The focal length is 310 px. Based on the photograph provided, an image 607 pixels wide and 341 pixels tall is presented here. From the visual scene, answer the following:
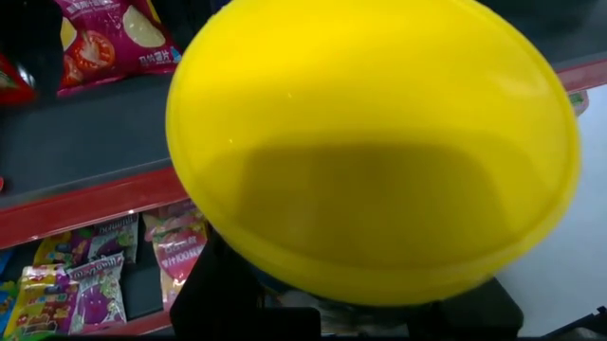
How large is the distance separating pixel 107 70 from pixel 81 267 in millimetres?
464

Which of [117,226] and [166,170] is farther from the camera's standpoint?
[117,226]

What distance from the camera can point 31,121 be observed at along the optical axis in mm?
361

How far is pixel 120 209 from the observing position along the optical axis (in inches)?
12.16

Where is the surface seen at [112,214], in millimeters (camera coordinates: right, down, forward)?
(-194, 41, 310)

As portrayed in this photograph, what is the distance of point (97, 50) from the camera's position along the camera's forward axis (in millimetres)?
370

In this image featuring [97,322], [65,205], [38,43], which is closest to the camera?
[65,205]

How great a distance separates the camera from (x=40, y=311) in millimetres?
594

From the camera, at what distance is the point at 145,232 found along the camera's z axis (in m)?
0.705

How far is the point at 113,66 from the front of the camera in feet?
1.270

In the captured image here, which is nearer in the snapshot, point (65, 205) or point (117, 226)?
point (65, 205)

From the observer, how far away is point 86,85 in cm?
39.7

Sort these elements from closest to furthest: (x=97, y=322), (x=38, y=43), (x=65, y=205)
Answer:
1. (x=65, y=205)
2. (x=38, y=43)
3. (x=97, y=322)

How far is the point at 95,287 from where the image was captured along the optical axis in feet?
1.998

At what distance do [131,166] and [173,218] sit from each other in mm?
438

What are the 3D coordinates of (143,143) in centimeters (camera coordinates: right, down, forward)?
(-17.1, -3.2, 32.7)

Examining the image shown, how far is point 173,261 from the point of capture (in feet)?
2.100

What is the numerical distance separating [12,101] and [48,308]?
434 mm

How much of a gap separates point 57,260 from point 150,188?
21.96 inches

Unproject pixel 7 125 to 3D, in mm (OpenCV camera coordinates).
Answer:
(-349, -56, 359)

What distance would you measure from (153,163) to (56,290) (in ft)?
1.767

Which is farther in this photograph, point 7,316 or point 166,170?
point 7,316

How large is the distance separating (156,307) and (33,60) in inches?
18.75
